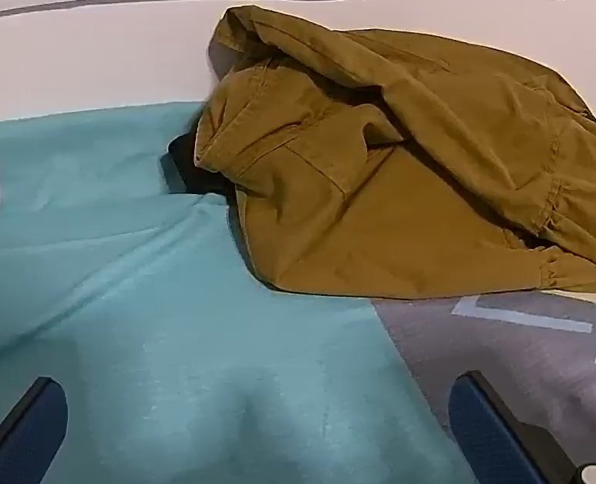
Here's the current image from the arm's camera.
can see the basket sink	N
the surface at (x=456, y=154) depth (centimetres)	32.9
pixel of the olive-brown jacket	(x=415, y=172)
the surface at (x=450, y=346) distance to camera (centimetres)	27.2
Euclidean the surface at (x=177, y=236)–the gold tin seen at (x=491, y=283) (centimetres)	not in view
can see the bedsheet	Y
